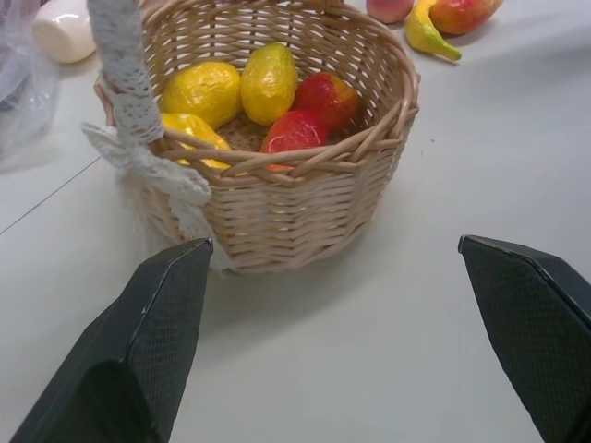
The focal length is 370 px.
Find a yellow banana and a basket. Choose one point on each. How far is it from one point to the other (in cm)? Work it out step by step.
Yellow banana: pixel (423, 37), depth ~ 43.6 cm
Basket: pixel (273, 221), depth ~ 19.3 cm
Difference in the image plane ~ 28.0 cm
Depth difference = 43.6 - 19.3 = 24.3 cm
Distance = sqrt(difference in the image plane**2 + depth difference**2) = sqrt(28.0**2 + 24.3**2) = 37.1 cm
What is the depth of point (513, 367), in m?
0.08
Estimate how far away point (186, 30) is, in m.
0.28
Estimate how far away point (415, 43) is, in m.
0.45
